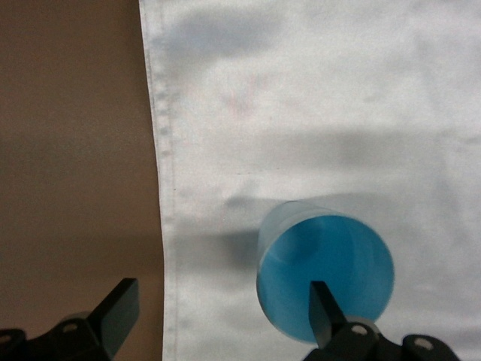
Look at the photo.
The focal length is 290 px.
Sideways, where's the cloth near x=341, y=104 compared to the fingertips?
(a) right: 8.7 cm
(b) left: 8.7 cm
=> a
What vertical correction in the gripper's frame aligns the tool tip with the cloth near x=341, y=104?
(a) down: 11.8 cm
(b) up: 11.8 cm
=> b
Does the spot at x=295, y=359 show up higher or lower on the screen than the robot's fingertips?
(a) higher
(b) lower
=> b
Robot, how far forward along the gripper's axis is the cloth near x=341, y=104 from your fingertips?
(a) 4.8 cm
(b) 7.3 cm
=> b
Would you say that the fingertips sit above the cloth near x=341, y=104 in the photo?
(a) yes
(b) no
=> b
